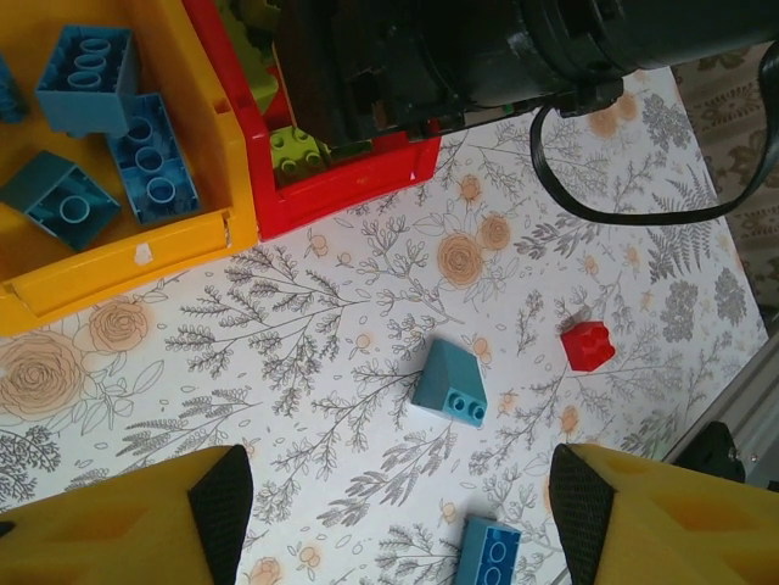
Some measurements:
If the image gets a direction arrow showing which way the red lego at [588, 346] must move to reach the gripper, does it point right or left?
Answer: Left.
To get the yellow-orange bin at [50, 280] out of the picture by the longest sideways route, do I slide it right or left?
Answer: Right.
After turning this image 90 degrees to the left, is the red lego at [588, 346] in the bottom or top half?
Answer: Top.
